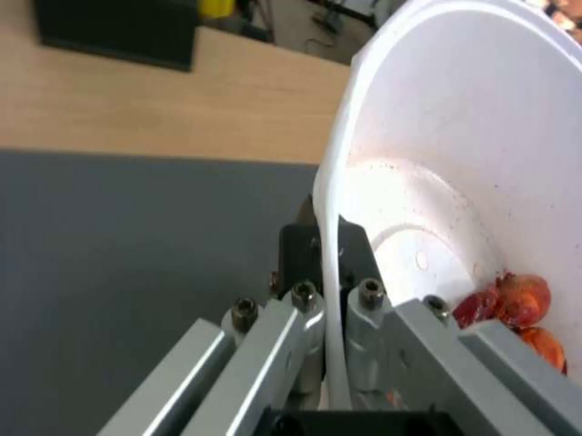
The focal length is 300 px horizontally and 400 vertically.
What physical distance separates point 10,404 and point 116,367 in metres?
0.073

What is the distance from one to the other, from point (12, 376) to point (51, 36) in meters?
0.331

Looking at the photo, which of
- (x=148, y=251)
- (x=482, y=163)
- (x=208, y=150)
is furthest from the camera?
(x=208, y=150)

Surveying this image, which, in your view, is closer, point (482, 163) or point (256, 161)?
point (482, 163)

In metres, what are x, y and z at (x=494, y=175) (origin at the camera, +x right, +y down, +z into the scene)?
(0.158, -0.026, 0.226)

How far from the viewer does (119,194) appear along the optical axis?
0.344m

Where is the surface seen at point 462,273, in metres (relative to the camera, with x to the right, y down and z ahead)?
(0.132, 0.031, 0.224)

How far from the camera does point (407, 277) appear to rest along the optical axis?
21.1cm

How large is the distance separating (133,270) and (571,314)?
1.254 ft

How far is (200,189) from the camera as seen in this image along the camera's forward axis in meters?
0.392

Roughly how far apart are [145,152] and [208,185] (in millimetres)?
87

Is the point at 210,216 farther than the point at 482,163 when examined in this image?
Yes

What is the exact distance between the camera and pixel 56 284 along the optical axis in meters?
0.278

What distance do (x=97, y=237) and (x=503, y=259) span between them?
0.386 meters

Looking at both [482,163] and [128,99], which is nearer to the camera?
[482,163]

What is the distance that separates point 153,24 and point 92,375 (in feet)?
1.149

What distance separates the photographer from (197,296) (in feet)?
1.069

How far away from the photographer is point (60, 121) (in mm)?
359

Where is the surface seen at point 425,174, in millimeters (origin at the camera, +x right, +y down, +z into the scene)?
(107, -27, 233)

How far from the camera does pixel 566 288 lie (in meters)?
0.210

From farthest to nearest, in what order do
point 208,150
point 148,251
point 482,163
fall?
1. point 208,150
2. point 148,251
3. point 482,163

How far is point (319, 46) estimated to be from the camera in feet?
8.492

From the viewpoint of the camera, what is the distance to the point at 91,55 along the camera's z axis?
42.4 cm
